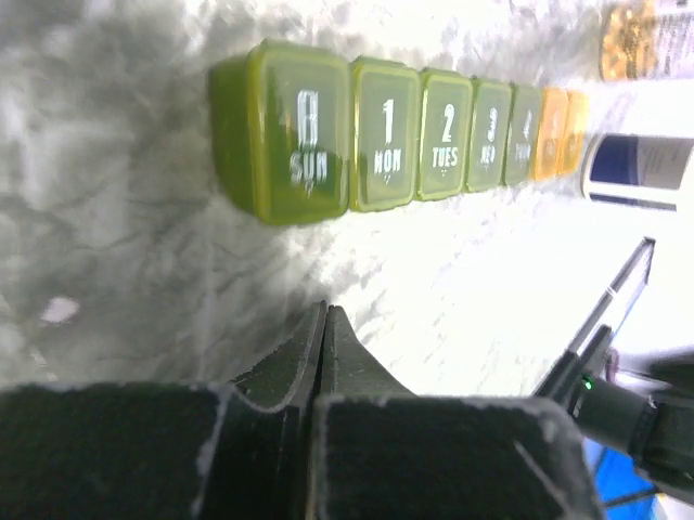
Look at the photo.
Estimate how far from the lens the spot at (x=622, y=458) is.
about 29.1 in
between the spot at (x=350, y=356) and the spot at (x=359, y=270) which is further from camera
the spot at (x=359, y=270)
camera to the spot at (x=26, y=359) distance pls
about 3.6 in
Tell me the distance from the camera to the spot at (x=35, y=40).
about 3.2 in
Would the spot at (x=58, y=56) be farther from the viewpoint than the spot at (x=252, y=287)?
no
